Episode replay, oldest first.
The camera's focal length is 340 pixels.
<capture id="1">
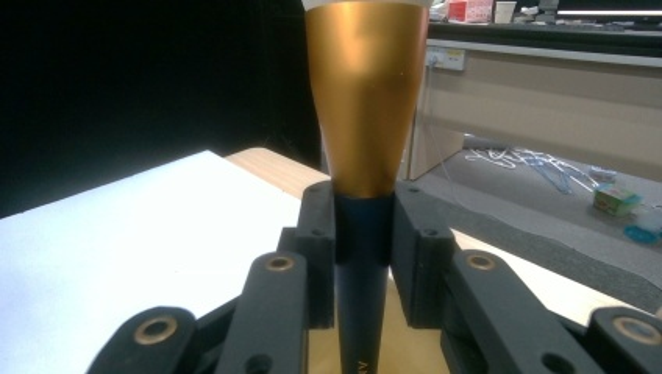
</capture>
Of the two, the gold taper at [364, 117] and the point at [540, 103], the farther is the point at [540, 103].
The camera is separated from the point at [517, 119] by 136 cm.
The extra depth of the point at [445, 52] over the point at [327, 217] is 133 cm.
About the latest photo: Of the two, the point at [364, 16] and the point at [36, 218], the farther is the point at [36, 218].
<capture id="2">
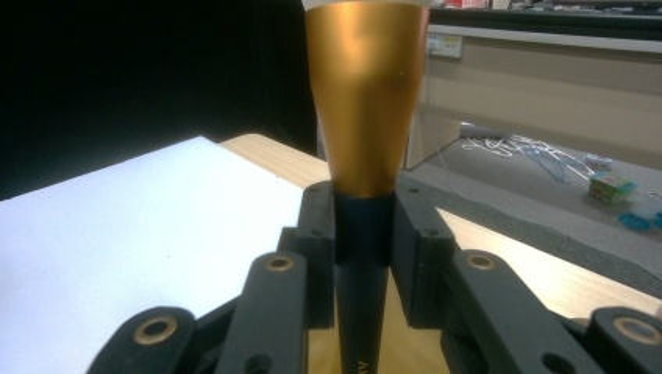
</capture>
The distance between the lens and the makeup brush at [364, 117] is 8 cm.
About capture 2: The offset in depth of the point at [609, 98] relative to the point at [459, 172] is -69 cm.
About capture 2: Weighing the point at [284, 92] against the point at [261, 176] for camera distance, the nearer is the point at [261, 176].
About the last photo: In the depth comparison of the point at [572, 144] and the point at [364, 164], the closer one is the point at [364, 164].
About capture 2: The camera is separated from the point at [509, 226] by 144 cm.
